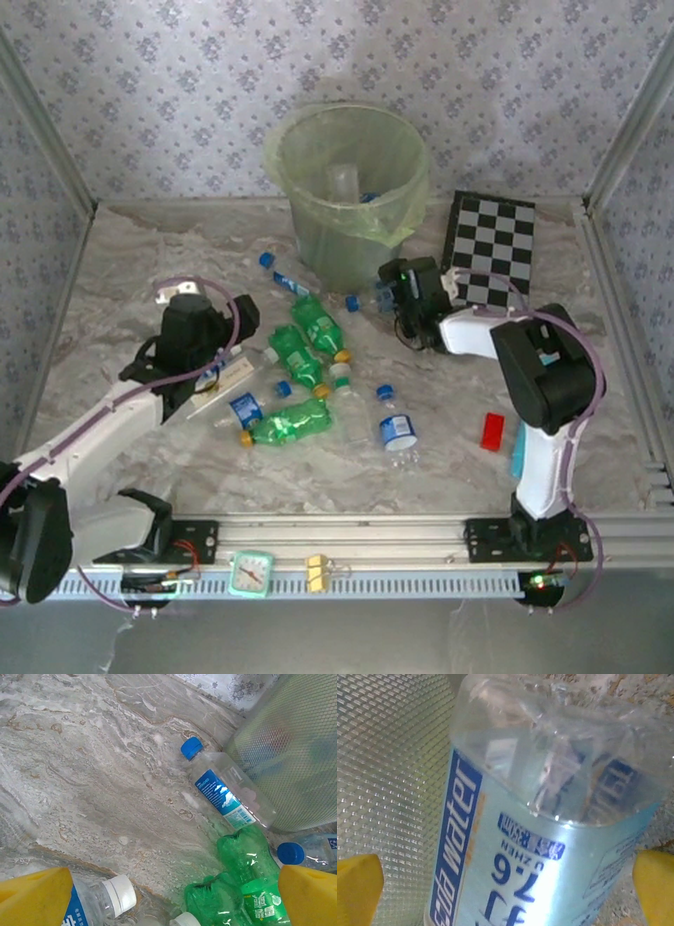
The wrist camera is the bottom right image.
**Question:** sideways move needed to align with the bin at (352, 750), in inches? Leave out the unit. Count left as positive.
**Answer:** 2.7

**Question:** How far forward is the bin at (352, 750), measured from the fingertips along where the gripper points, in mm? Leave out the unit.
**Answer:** 43

